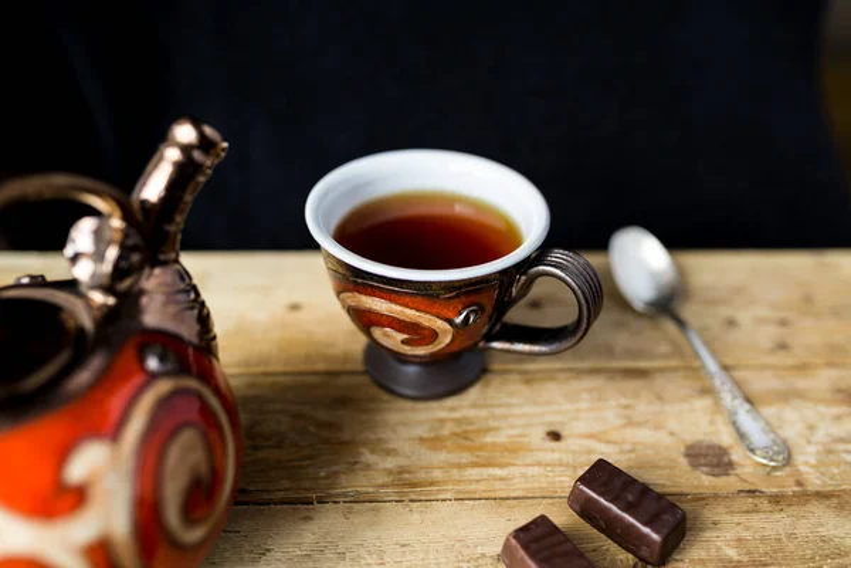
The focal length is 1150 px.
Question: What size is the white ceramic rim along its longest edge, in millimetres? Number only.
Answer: 95

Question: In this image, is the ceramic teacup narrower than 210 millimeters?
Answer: yes

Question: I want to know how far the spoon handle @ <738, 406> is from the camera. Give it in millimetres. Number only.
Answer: 453

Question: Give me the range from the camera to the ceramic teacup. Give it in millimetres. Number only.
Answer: 407

